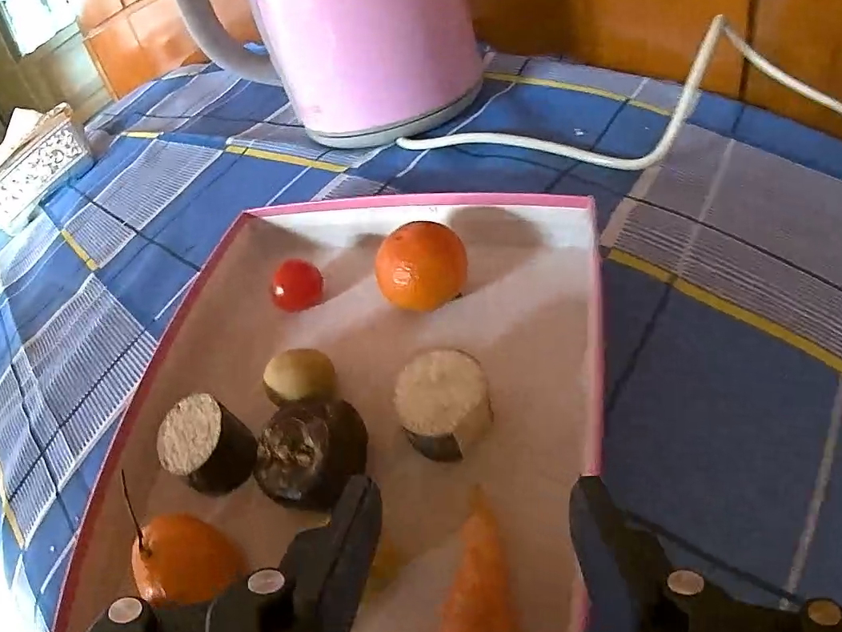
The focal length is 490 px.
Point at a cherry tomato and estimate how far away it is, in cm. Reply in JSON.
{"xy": [295, 283], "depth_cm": 21.7}
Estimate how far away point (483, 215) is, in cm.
22.2
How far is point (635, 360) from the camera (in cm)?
19.4
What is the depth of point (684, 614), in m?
0.068
